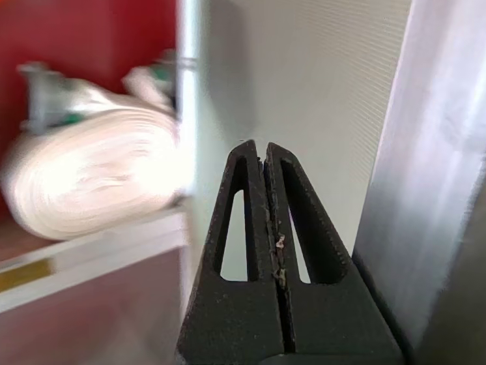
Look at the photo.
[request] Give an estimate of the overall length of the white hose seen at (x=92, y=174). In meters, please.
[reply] Maybe 0.274 m.
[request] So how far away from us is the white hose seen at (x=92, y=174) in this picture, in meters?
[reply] I'd estimate 0.665 m.
